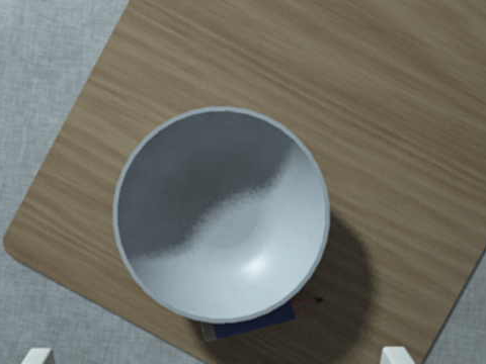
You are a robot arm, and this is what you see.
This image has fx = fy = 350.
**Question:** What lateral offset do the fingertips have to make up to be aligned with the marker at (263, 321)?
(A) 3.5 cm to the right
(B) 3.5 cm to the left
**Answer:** A

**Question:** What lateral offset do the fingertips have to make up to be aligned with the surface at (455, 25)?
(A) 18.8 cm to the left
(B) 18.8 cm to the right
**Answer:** B

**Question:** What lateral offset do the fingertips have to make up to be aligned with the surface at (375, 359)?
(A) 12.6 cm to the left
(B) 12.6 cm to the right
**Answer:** B

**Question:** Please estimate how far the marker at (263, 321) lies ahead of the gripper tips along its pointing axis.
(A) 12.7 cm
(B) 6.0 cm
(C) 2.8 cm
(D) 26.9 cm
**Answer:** A

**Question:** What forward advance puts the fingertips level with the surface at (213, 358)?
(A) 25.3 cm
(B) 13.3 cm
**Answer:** B

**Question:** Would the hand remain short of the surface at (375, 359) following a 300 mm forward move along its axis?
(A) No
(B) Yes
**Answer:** A

